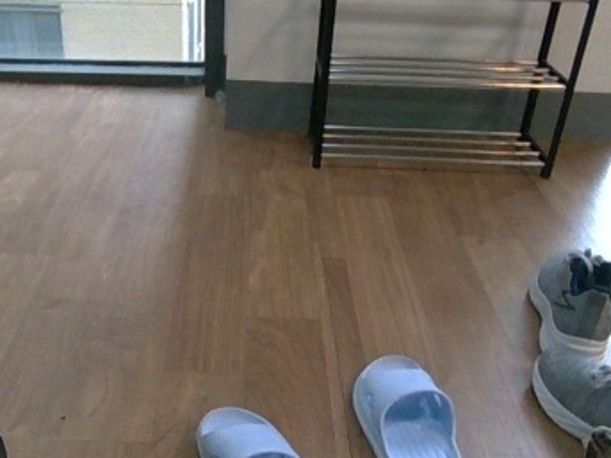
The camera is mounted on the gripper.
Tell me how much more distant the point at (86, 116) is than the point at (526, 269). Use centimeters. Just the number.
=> 54.5
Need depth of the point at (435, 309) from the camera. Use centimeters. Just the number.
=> 103.9
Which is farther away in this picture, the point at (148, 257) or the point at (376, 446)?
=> point at (148, 257)
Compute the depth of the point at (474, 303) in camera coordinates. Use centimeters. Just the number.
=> 106.2
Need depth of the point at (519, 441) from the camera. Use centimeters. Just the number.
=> 81.8
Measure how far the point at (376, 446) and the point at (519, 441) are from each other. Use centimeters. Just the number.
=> 16.8
